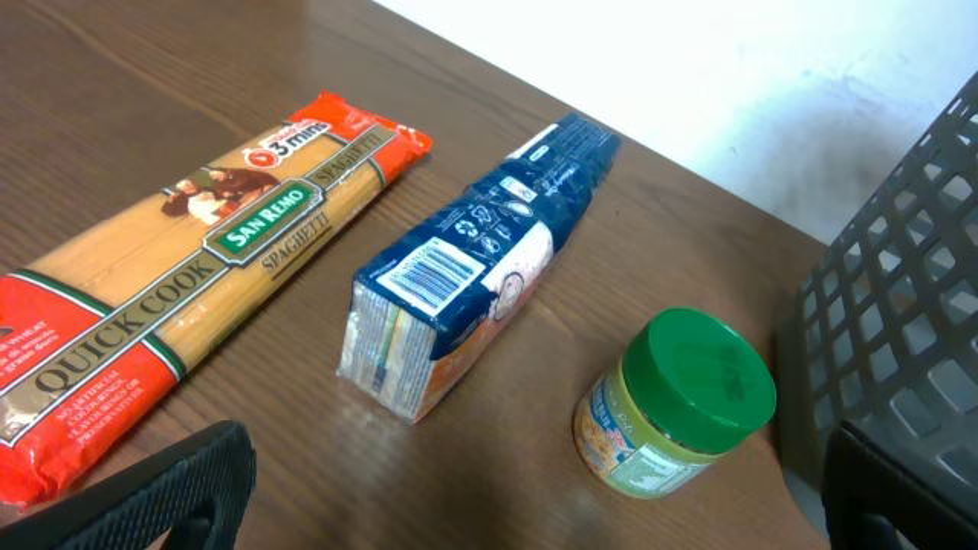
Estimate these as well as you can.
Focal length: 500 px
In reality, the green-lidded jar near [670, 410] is 6 cm wide.
